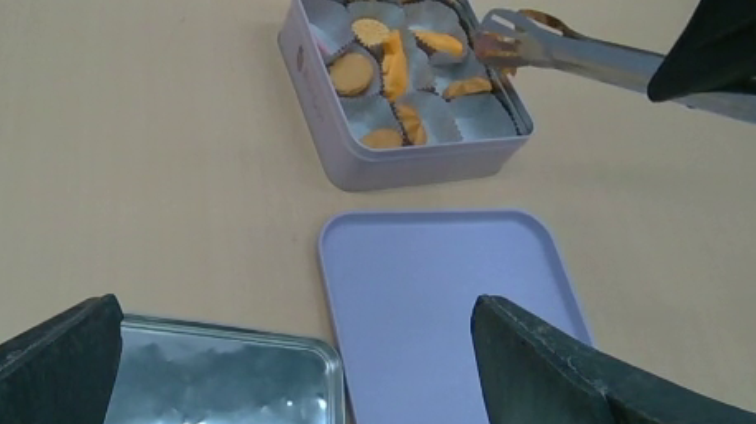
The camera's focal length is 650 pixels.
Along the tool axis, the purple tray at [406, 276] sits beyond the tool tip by 215 millimeters.
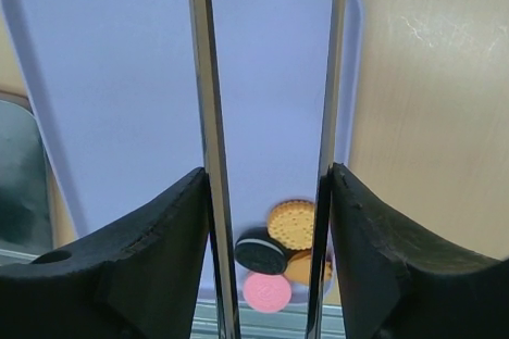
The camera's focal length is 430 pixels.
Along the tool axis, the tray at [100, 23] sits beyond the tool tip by 143 millimeters.
